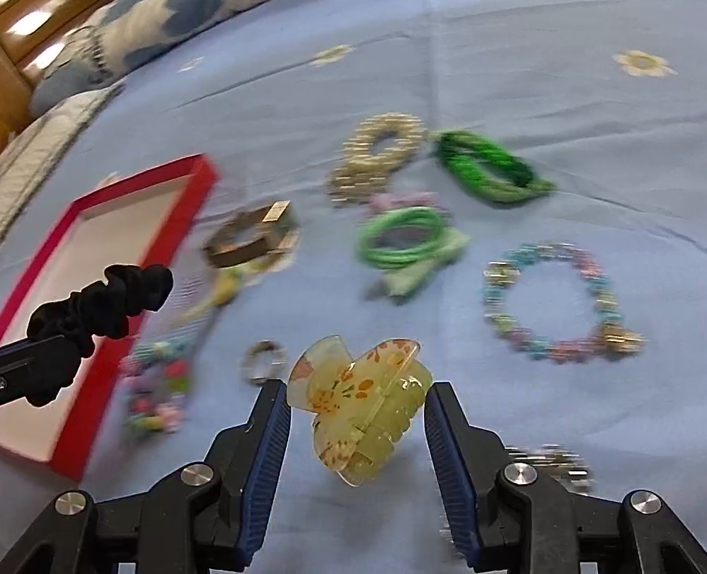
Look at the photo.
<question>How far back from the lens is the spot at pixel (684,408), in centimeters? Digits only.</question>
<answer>12.9</answer>
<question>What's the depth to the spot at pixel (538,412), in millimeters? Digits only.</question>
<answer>156</answer>
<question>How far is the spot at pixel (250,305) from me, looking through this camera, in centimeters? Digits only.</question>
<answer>25.2</answer>
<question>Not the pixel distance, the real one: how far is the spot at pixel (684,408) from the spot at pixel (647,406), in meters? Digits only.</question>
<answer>0.016</answer>
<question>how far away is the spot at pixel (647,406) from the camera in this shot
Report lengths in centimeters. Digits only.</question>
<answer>13.7</answer>
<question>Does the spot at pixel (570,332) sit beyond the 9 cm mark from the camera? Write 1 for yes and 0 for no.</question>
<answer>1</answer>
